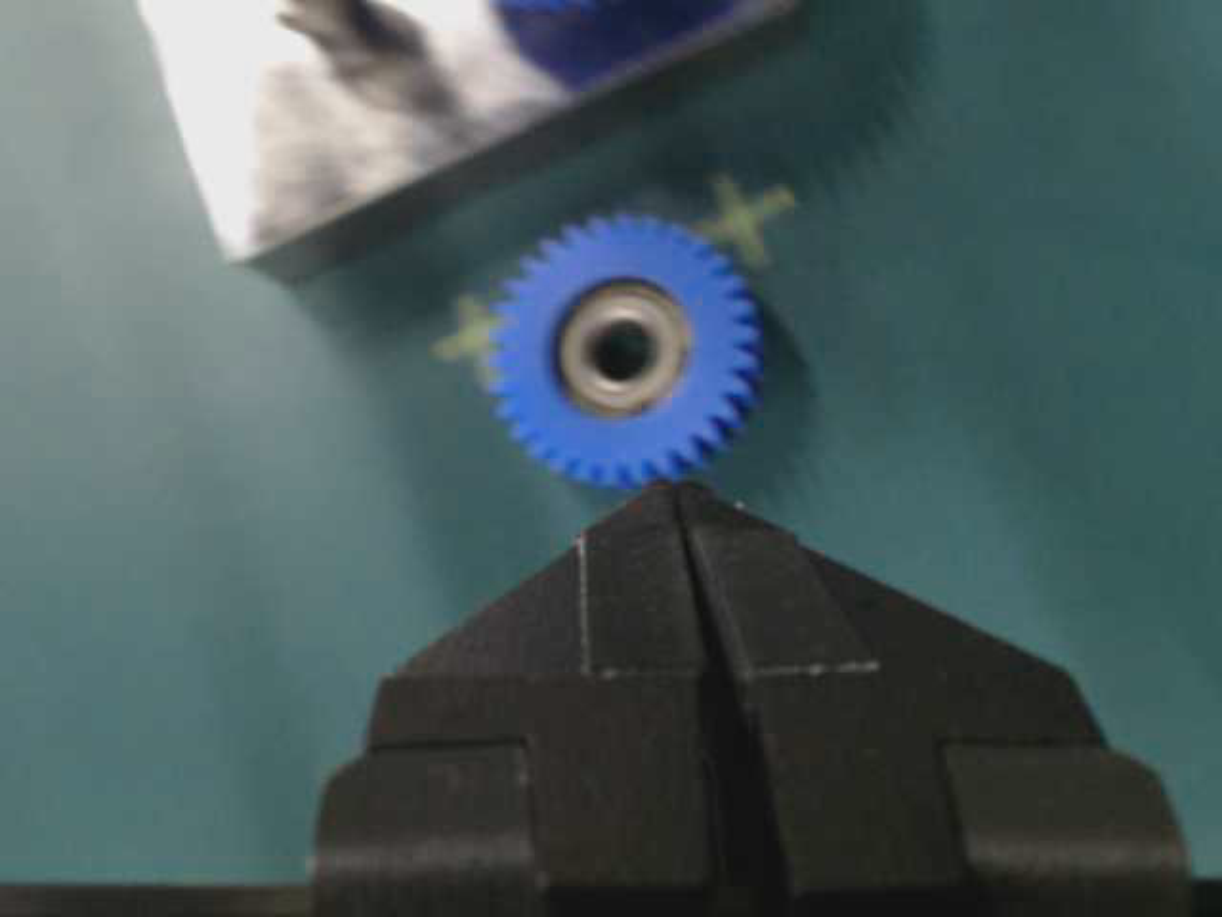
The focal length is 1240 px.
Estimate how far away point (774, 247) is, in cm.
29.2
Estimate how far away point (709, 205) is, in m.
0.30
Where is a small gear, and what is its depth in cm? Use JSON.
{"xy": [625, 362], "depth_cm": 29.0}
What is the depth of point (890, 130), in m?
0.29
